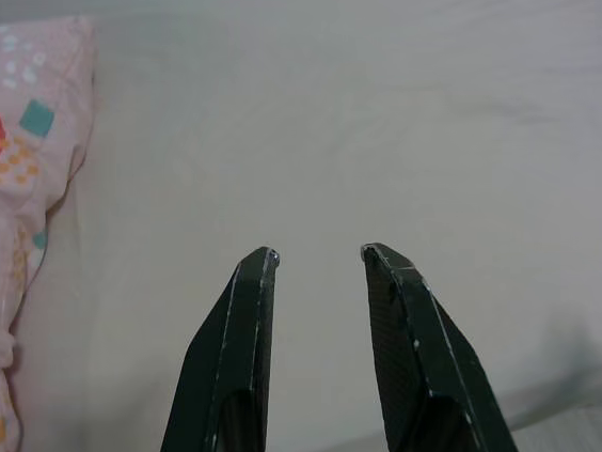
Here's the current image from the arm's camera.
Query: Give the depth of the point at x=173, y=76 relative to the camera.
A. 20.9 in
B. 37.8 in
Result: A.
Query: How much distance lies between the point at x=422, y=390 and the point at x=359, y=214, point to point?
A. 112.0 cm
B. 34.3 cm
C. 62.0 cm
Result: B.
